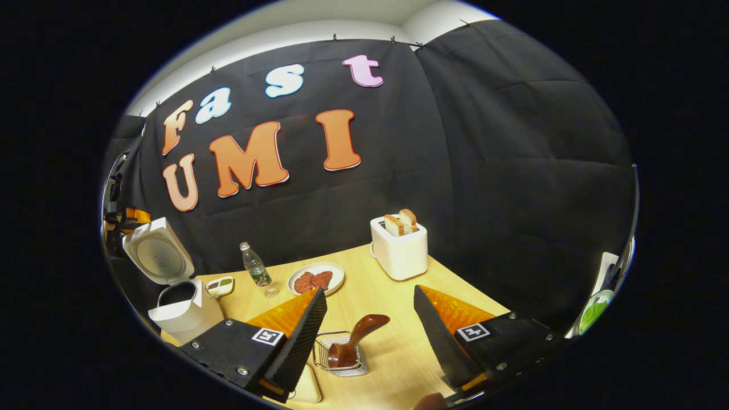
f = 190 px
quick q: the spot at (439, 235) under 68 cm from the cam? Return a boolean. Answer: False
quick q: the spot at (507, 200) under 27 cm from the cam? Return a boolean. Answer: False
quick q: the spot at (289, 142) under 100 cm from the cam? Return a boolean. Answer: True
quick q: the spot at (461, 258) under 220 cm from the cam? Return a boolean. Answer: True
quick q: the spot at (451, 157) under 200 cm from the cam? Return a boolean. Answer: True
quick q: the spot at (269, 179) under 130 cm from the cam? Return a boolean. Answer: True
